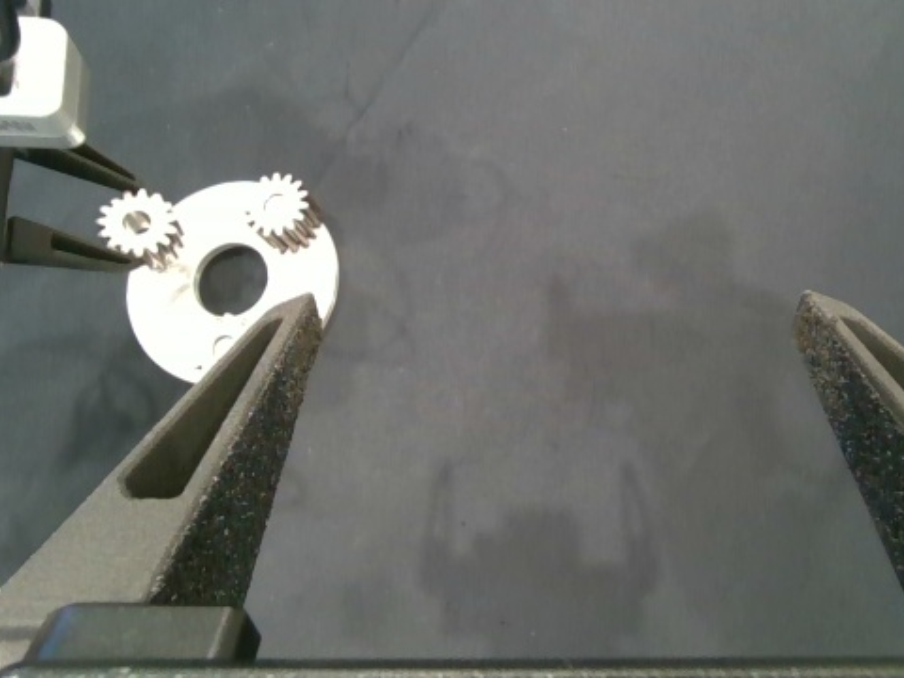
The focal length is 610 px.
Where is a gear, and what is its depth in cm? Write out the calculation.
Location: (285, 215)
Edges: (267, 242), (300, 187)
Apparent size = √((300 - 267)² + (242 - 187)²) = 64 px
Actual size ≈ 4.1 cm
Depth = focal length · actual size / apparent size = 610 · 4.1 / 64 = 39.1 cm
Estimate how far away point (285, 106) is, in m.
0.430
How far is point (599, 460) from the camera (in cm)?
36.0
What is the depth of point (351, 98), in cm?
42.9
